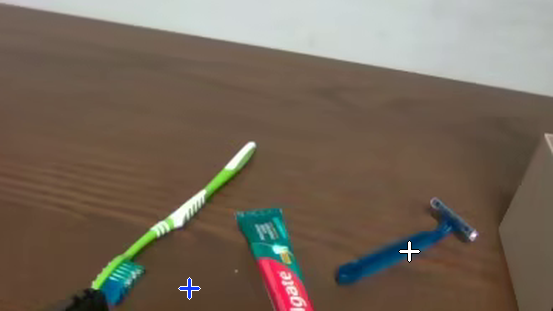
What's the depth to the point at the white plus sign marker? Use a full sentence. In this image, the depth of the point at the white plus sign marker is roughly 0.325 meters.
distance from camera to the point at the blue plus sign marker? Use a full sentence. The point at the blue plus sign marker has a depth from the camera of 0.292 meters.
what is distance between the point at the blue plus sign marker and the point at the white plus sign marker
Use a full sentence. The direct distance between the point at the blue plus sign marker and the point at the white plus sign marker works out to 0.153 meters.
